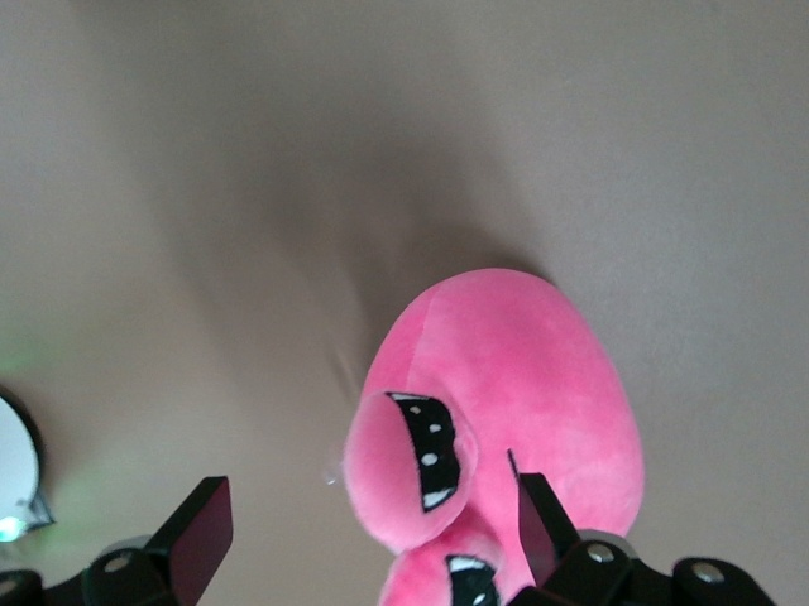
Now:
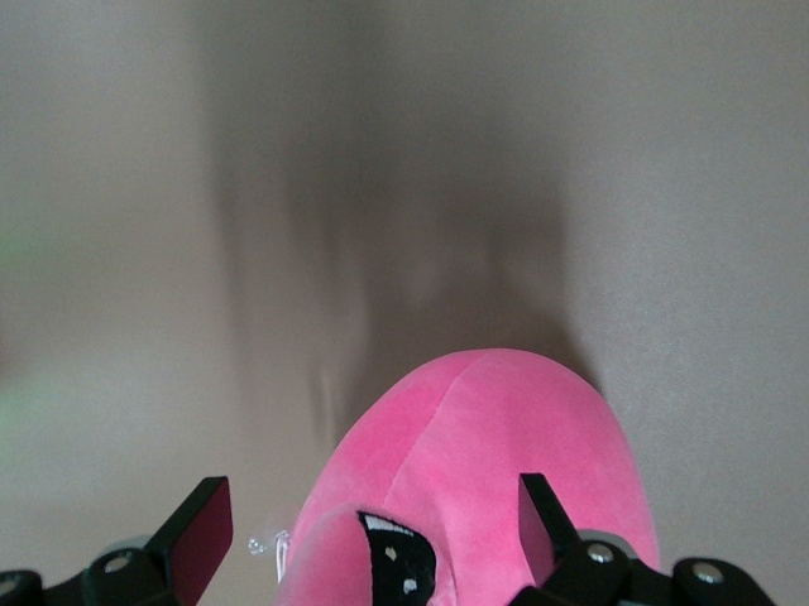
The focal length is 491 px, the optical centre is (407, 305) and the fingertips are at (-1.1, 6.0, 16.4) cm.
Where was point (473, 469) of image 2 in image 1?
[460, 349]
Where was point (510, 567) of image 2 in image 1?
[505, 406]
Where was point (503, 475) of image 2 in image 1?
[486, 345]
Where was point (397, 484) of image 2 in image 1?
[410, 378]
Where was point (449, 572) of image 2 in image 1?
[463, 420]
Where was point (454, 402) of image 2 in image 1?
[436, 311]
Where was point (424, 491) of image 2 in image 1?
[429, 377]
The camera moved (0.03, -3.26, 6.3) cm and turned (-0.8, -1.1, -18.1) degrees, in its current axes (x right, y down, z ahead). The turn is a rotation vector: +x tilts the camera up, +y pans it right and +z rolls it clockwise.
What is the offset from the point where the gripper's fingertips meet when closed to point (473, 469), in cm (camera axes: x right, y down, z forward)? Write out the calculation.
In image 1: (460, 349)
Lens distortion: small
With the camera's turn undone = (460, 349) rotated by (0.8, 1.1, 18.1) degrees = (454, 358)
Parallax in y = 358 - 469 = -111 px
Pixels from centre = 358 - 305 = 53 px
Depth = (focal length * move down - pixels from centre * move ahead) / parallax = (491 * (-3.26) - 53 * 6.3) / (-111) = (-1600.66 - 333.9) / (-111) = -1934.56 / (-111) = 17.4 cm
Right of the camera = (x - centre x) * depth / focal length = (473 - 407) * 17.4 / 491 = 2.3 cm
Down from the camera = (y - centre y) * depth / focal length = (469 - 305) * 17.4 / 491 = 5.8 cm
From the fingertips = (right, down, depth) - fingertips = (2.3, 5.8, 17.4) - (-1.1, 6.0, 16.4) = (3.4, -0.2, 1.0) cm
Between the fingers? maybe
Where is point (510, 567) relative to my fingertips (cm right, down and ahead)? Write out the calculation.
In image 1: (505, 406)
Lens distortion: small
With the camera's turn undone = (505, 406) rotated by (0.8, 1.1, 18.1) degrees = (479, 426)
Parallax in y = 426 - 567 = -141 px
Pixels from centre = 426 - 305 = 121 px
Depth = (focal length * move down - pixels from centre * move ahead) / parallax = (491 * (-3.26) - 121 * 6.3) / (-141) = (-1600.66 - 762.3) / (-141) = -2362.96 / (-141) = 16.8 cm
Right of the camera = (x - centre x) * depth / focal length = (510 - 407) * 16.8 / 491 = 3.5 cm
Down from the camera = (y - centre y) * depth / focal length = (567 - 305) * 16.8 / 491 = 9.0 cm
From the fingertips = (right, down, depth) - fingertips = (3.5, 9.0, 16.8) - (-1.1, 6.0, 16.4) = (4.6, 3.0, 0.4) cm
Between the fingers? no
